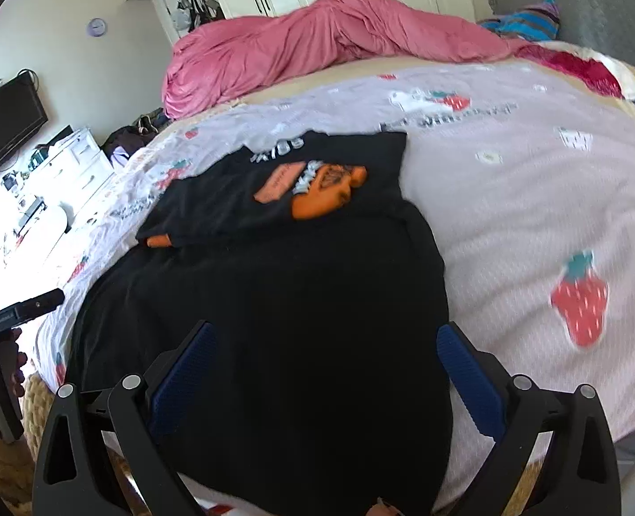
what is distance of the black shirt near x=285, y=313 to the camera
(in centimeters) About 17.8 cm.
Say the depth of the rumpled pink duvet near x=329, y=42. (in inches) About 36.2 in.
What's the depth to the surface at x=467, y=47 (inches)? About 23.6 in.
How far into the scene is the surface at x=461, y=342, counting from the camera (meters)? About 0.088 m.
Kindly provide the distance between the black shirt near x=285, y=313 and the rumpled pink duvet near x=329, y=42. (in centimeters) About 123.0 cm.
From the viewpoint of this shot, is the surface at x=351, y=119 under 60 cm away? Yes.
